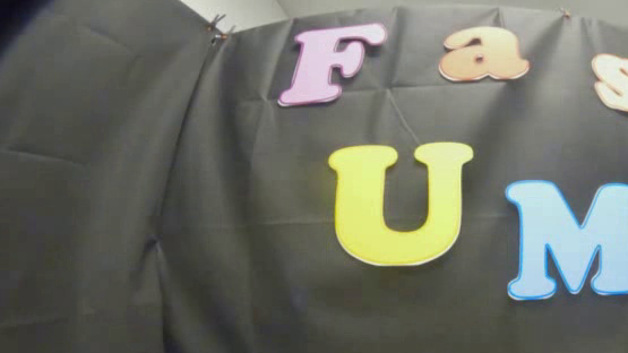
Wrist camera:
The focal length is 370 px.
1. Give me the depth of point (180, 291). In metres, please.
approx. 0.993 m
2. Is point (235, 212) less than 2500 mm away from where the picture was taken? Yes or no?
yes
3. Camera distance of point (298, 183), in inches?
approx. 38.1 in
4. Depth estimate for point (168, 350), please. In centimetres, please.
approx. 95.8 cm
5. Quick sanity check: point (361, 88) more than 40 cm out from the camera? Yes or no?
yes
